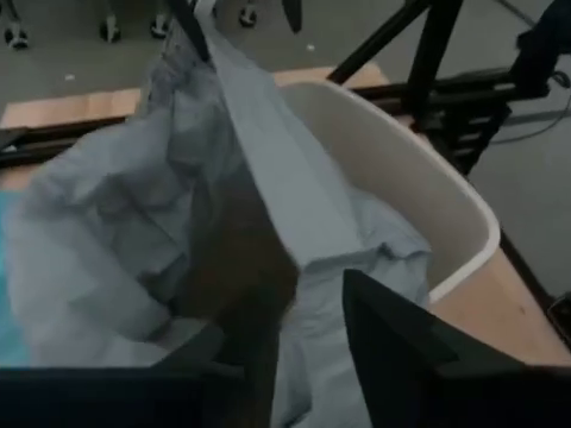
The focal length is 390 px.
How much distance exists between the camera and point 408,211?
26.6 centimetres

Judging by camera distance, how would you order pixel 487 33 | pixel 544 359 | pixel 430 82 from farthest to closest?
pixel 487 33, pixel 430 82, pixel 544 359

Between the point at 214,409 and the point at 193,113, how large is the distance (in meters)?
0.231

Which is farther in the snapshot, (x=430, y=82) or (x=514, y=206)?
(x=514, y=206)

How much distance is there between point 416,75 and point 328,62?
1826 millimetres

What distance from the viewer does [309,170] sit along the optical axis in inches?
5.29

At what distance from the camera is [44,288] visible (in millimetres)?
160

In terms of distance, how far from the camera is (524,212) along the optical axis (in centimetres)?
170.2

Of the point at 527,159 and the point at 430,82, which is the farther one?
the point at 527,159

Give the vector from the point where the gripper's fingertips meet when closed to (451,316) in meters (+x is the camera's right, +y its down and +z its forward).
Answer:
(0.191, 0.104, 0.355)

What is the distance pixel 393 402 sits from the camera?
0.235 ft

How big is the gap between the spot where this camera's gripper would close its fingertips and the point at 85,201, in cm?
15.2

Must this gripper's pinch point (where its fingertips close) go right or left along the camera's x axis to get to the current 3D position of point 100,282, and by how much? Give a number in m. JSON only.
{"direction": "left", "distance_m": 0.095}

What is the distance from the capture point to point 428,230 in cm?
25.2

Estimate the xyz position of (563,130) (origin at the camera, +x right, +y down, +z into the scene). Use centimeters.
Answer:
(148.7, -44.9, 207.1)

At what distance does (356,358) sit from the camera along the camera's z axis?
9.2 centimetres

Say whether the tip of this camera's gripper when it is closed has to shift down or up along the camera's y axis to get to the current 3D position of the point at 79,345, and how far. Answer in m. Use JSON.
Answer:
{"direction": "down", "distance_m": 0.032}

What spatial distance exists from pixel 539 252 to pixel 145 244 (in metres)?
1.731

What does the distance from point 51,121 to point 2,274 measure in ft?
1.749

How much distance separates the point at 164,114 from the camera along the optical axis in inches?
9.55

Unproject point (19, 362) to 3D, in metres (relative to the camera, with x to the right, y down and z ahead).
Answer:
(-0.212, 0.118, 0.299)

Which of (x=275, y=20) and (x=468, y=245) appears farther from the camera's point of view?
(x=275, y=20)

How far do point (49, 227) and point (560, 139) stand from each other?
2438 mm

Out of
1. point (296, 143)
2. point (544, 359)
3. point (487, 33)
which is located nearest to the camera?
point (296, 143)

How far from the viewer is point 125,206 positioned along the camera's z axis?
240 mm

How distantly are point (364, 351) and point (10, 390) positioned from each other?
0.069 meters

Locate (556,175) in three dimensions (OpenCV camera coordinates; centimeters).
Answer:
(129.6, -18.5, 185.2)
